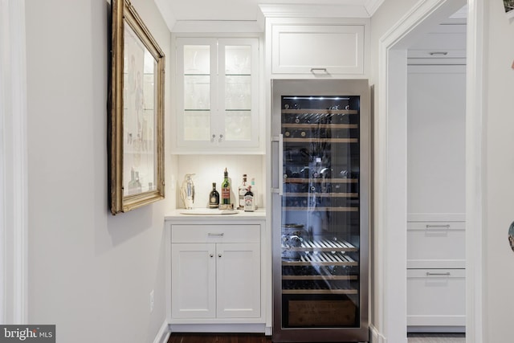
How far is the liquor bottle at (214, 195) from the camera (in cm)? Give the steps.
Edge pixels: (215, 182), (213, 208)
Actual size ≈ 23.8 cm
Size in pixels = sqrt((215 - 213)^2 + (208 - 182)^2) = 26 px
Focal length ≈ 350 px
Depth = focal length * actual size / size in pixels = 350 * 23.8 / 26 = 320.4 cm
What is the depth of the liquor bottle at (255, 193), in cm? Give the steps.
Edge pixels: (252, 177), (258, 209)
Actual size ≈ 29.8 cm
Size in pixels = sqrt((258 - 252)^2 + (209 - 177)^2) = 33 px
Depth = focal length * actual size / size in pixels = 350 * 29.8 / 33 = 316.1 cm
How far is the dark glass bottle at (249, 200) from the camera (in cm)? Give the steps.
Edge pixels: (249, 185), (249, 211)
Actual size ≈ 22.6 cm
Size in pixels = 211 - 185 = 26 px
Depth = focal length * actual size / size in pixels = 350 * 22.6 / 26 = 304.2 cm
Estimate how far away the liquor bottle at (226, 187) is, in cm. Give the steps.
Edge pixels: (226, 167), (225, 205)
Actual size ≈ 34.6 cm
Size in pixels = sqrt((226 - 225)^2 + (205 - 167)^2) = 38 px
Depth = focal length * actual size / size in pixels = 350 * 34.6 / 38 = 318.7 cm
